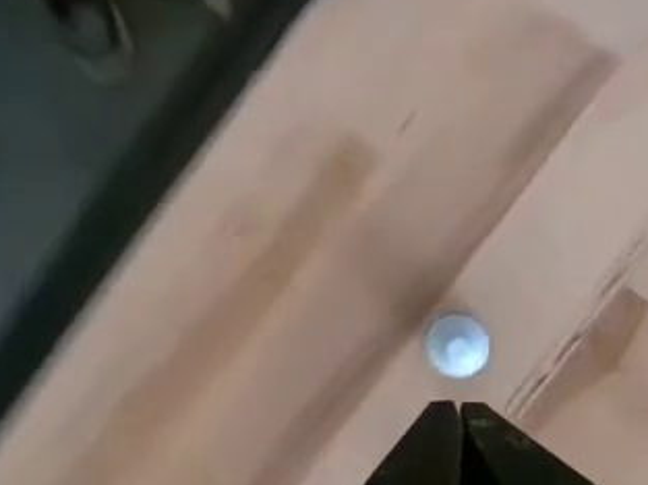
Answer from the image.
Say the depth of the single white cap seen at column 456, row 345. Tell me briefly. -> About 19.5 centimetres.
Give me the width of the single white cap seen at column 456, row 345, please. Tell me briefly. -> About 1.9 centimetres, judging by the image.
